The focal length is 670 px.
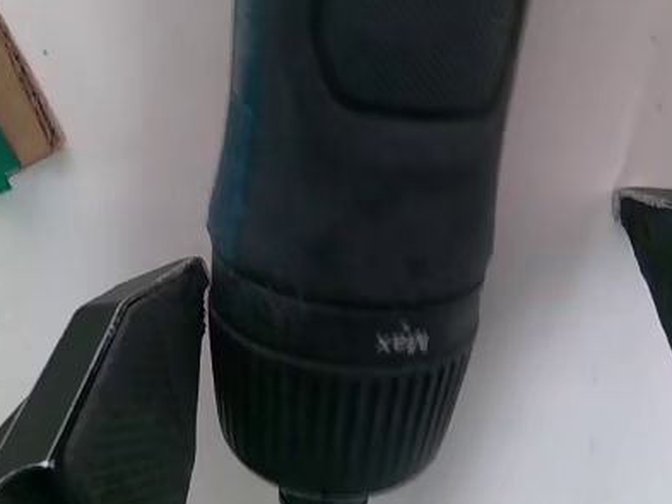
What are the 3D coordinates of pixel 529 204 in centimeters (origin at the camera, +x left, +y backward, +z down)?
(-2.9, -10.1, -0.7)

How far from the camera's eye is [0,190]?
120 millimetres

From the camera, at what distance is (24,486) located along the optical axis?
0.063 m

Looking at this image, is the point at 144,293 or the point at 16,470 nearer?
the point at 16,470

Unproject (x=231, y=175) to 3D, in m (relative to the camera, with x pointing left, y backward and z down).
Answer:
(0.013, -0.084, -0.010)

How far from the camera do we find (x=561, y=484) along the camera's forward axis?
113mm

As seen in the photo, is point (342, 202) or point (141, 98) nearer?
point (342, 202)

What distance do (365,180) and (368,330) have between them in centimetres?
1.9

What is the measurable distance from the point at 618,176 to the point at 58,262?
9.9 cm

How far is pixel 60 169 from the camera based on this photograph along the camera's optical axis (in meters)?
0.120

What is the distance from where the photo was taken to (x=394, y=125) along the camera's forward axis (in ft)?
0.246

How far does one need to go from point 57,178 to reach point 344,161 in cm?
6.8

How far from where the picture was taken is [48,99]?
11.6 centimetres

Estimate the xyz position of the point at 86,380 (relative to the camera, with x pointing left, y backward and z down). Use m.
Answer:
(0.025, -0.070, 0.013)

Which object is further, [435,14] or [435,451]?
[435,451]

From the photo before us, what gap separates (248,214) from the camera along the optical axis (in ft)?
0.273

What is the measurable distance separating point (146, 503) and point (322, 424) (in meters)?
0.023

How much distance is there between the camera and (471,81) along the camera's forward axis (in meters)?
0.075

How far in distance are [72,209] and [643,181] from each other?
3.79 inches

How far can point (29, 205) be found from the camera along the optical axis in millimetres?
125

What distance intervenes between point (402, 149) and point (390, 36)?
13 millimetres
